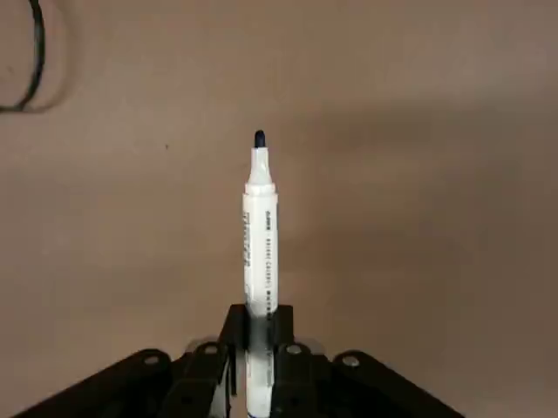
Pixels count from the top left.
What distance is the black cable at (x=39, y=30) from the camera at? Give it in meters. I'd estimate 0.213 metres.
